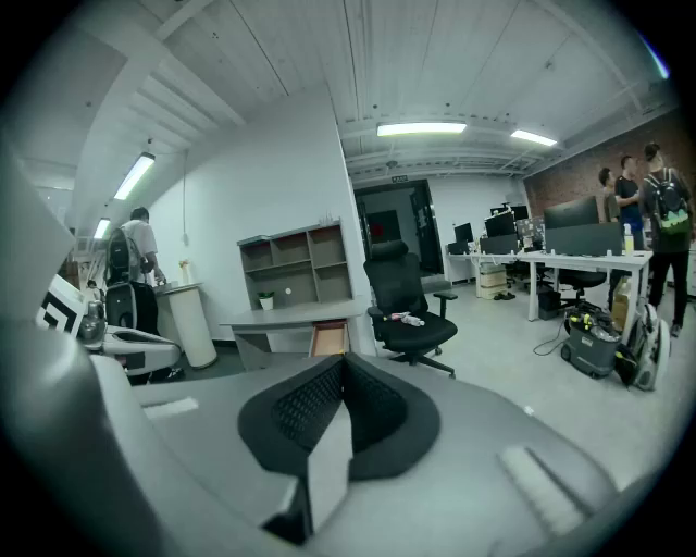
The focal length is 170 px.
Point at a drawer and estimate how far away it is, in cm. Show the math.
Pixel: (330, 339)
Edges: (312, 340), (347, 335)
Apparent size = √((347 − 312)² + (340 − 335)²) = 35 px
Physical size ≈ 20.6 cm
Depth = focal length × physical size / apparent size = 170 × 20.6 / 35 = 100.1 cm
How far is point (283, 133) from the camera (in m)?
1.224
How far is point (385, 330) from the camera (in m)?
1.170
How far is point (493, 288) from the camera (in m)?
2.118
